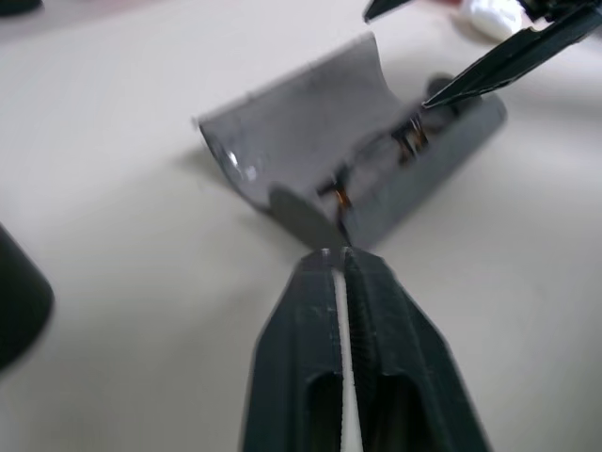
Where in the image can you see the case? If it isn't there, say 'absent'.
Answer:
(310, 123)
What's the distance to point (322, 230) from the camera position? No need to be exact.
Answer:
7 inches
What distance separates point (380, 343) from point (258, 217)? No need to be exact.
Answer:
6 inches
